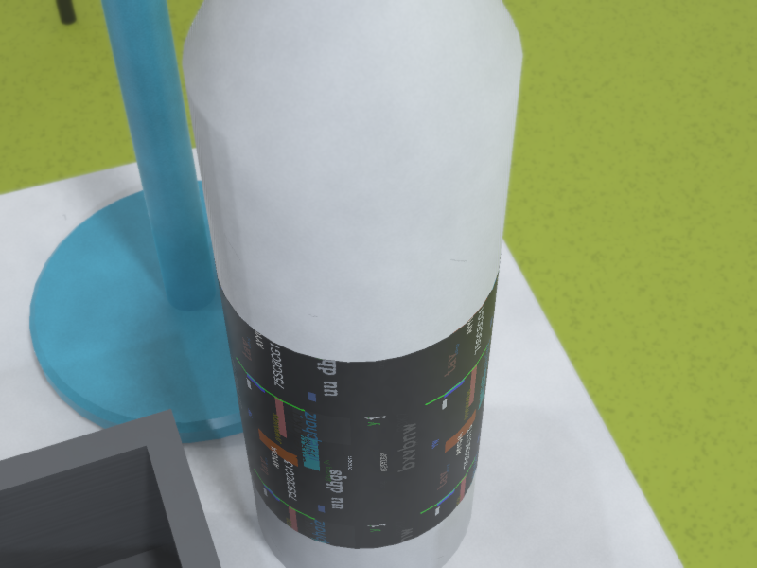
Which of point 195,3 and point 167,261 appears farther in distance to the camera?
point 195,3

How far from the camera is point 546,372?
1.756 feet

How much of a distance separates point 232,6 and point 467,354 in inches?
5.34

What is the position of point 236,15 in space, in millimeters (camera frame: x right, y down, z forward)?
(-34, -63, 288)

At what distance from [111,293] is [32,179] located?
1.447 m

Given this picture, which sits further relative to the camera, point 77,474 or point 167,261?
point 167,261

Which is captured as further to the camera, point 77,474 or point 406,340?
point 77,474

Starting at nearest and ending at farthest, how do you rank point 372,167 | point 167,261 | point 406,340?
point 372,167 → point 406,340 → point 167,261

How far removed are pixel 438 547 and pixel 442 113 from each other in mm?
221

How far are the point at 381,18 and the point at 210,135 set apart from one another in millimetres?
56

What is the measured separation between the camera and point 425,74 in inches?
11.20

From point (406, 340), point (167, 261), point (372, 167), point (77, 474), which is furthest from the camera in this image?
point (167, 261)

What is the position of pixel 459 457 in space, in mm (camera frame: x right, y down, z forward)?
(28, 60, 420)

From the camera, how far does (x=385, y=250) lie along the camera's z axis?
0.313 meters

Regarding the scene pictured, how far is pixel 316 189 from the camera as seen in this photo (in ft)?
0.969

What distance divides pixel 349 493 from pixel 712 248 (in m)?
1.508

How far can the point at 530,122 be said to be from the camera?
1996 millimetres

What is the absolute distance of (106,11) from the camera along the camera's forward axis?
417 mm

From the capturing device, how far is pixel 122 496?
44.4 centimetres

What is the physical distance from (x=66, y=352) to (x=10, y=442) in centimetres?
4.4

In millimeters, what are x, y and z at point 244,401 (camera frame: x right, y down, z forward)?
(-44, 39, 405)

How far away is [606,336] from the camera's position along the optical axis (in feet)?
5.647

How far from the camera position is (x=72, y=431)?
51.7 cm
